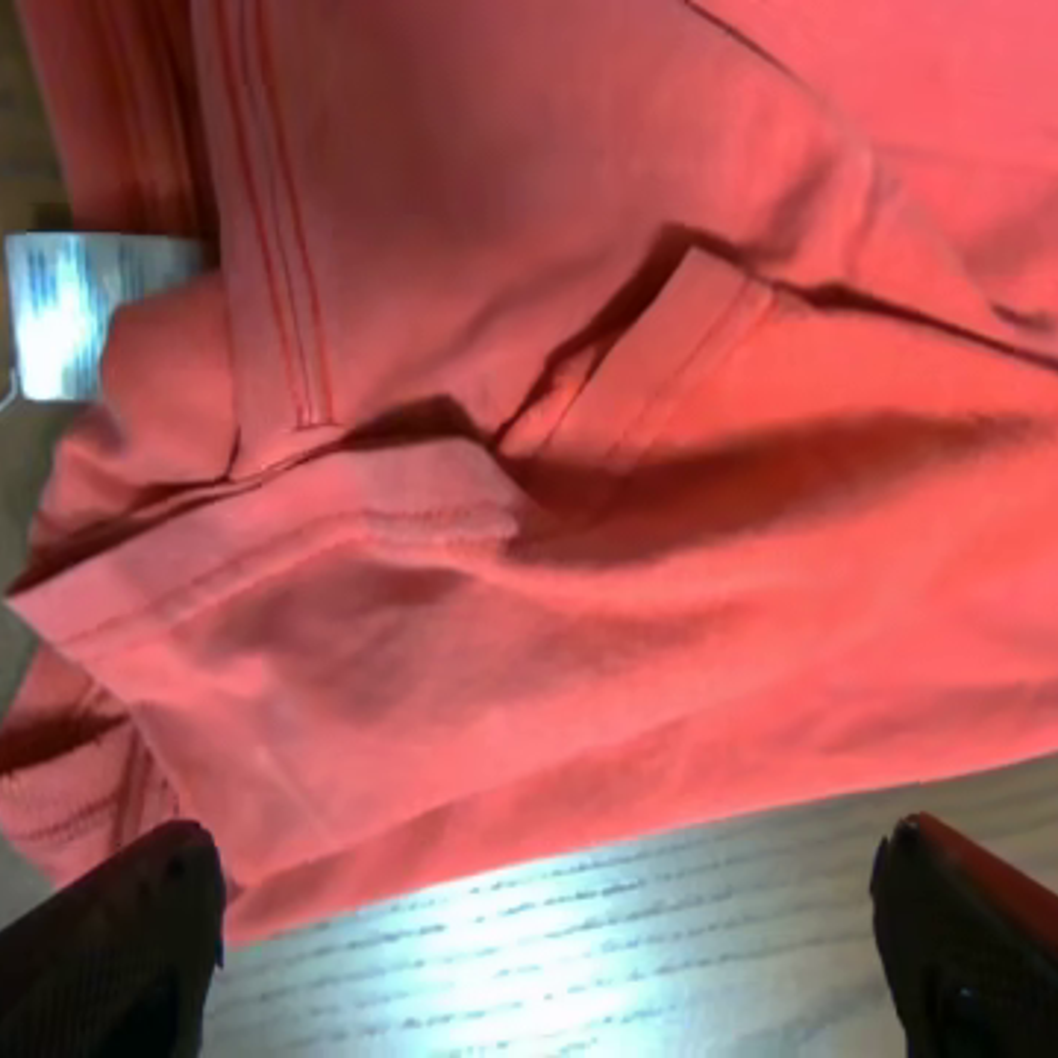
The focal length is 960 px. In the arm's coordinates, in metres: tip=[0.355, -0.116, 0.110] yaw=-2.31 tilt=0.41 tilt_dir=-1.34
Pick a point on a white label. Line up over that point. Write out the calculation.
White label: pixel (86, 310)
Spot straight below the gripper: (425, 639)
Error right in the picture ≈ -0.063 m
Error up in the picture ≈ 0.063 m
Picture right, in the arm's axes = (cos(yaw), sin(yaw)) = (cos(-2.31), sin(-2.31)) = (-0.674, -0.739)
Picture up, in the arm's axes = (-sin(yaw), cos(yaw)) = (0.739, -0.674)
Move = error right * picture right + error up * picture up = -0.063 * (-0.674, -0.739) + 0.063 * (0.739, -0.674) = (0.089, 0.004) m
New position = tip + move = (0.355, -0.116) + (0.089, 0.004) = (0.444, -0.112) m
Distance to move = sqrt(0.089^2 + 0.004^2) = 0.089 m
Lined up already (within 0.02 m)? 0.089 >= 0.02, so no
